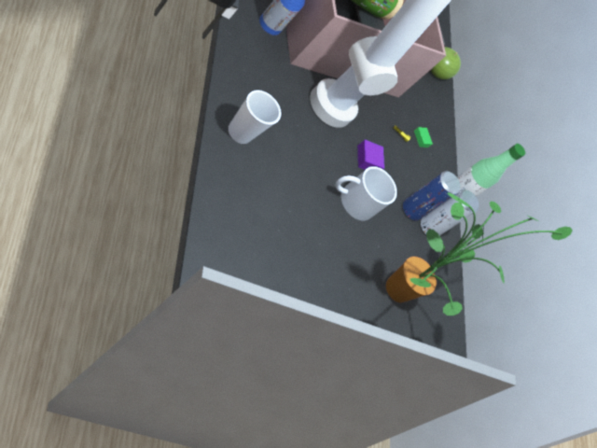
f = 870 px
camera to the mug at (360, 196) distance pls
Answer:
1.75 m.
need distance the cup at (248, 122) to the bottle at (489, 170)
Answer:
My estimate is 0.54 m.
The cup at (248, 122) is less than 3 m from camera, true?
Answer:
yes
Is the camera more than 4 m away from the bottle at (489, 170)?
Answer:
no
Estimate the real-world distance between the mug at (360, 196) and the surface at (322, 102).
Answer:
The distance is about 0.23 m.
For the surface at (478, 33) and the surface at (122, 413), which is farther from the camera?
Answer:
It would be the surface at (478, 33).
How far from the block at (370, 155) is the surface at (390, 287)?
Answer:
Looks like 0.30 m.
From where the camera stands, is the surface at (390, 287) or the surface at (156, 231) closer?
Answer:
Looks like the surface at (390, 287).
